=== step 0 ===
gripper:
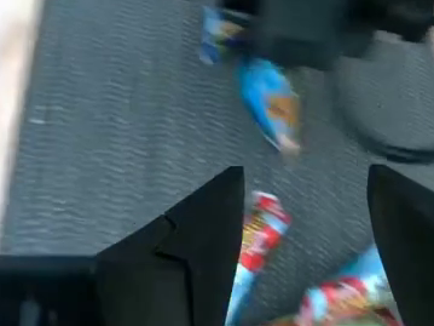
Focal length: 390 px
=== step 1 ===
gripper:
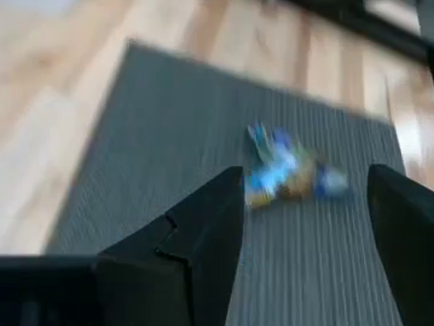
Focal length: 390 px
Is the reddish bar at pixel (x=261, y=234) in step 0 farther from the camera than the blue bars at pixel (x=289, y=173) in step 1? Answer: No
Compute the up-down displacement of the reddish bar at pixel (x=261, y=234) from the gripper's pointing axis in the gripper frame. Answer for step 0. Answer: Down 0.107 m
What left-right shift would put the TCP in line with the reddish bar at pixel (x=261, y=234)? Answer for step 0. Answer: Left 0.019 m
